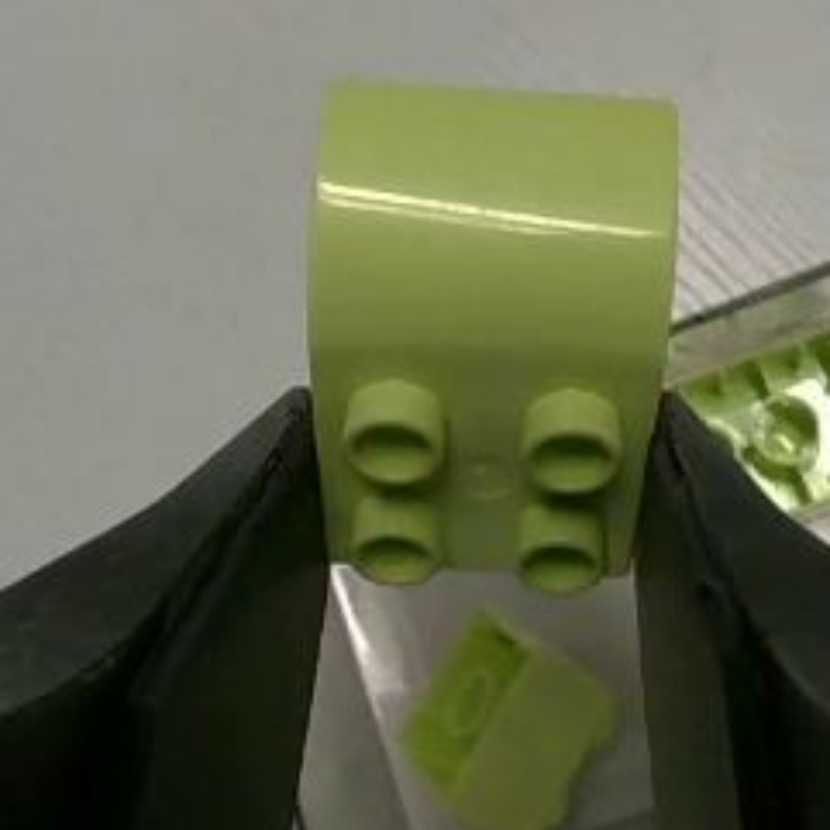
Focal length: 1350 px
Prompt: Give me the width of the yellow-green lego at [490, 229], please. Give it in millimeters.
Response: That'd be about 30 millimeters.

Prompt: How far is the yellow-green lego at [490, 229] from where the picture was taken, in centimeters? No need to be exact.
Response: Somewhere near 11 centimeters.

